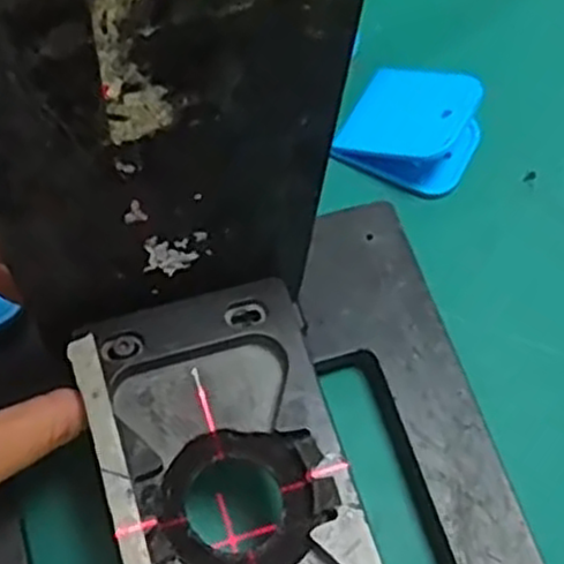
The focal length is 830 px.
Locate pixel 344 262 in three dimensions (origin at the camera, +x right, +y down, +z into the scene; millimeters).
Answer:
(24, -7, 331)

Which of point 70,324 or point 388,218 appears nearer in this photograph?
point 70,324

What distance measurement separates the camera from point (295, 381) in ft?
0.837

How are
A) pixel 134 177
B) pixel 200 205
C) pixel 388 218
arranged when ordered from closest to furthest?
pixel 134 177
pixel 200 205
pixel 388 218

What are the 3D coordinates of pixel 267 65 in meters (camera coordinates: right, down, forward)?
(-0.003, -0.047, 0.186)

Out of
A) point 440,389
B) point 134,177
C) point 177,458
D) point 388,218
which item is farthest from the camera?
point 388,218

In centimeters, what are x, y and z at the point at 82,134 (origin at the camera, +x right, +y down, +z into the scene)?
(-4.4, -3.2, 18.5)

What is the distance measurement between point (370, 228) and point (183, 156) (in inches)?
5.83

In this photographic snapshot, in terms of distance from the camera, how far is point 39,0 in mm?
149

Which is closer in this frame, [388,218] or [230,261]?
[230,261]

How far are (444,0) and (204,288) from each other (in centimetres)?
22.6

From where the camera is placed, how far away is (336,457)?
9.62 inches

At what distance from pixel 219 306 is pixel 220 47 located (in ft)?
0.345

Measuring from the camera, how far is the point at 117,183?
20.6cm

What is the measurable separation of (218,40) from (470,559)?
0.653ft

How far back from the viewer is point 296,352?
0.259 metres

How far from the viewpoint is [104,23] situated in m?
0.159

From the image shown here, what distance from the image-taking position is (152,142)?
195 millimetres

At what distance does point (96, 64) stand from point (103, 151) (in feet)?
0.096

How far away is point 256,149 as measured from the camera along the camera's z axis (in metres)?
0.211

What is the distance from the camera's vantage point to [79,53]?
16.4cm

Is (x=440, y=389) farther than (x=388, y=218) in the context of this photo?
No

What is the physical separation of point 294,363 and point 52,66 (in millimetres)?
124
